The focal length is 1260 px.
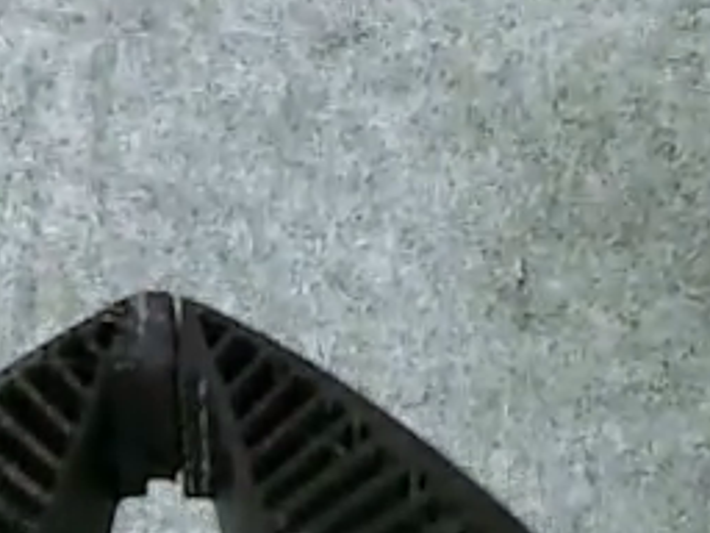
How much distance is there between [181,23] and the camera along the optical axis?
23.7cm

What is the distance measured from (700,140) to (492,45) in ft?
0.131

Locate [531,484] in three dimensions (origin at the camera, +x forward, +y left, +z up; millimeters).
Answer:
(231, -30, -37)

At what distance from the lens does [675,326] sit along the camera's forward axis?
231mm

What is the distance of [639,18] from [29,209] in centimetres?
11.9

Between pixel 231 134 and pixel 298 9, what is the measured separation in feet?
0.088

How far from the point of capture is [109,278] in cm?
23.6

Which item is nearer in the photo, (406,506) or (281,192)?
(406,506)

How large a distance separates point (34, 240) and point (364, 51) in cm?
7.2

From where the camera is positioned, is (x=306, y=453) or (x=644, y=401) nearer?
(x=306, y=453)

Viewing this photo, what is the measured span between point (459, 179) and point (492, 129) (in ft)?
0.036

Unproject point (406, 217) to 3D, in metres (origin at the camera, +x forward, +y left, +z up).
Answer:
(0.234, -0.009, 0.009)

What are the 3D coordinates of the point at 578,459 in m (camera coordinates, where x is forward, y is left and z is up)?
(0.231, -0.038, -0.033)

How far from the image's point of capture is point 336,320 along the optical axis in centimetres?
23.4

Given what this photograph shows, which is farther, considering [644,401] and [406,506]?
[644,401]

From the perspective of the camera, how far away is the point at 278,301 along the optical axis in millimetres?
234

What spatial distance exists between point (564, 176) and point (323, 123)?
45mm

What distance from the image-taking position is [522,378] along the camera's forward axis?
0.760 ft

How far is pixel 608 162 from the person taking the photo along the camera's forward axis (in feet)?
0.761

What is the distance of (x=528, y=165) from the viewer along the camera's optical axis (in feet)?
0.764

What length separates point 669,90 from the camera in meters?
0.232
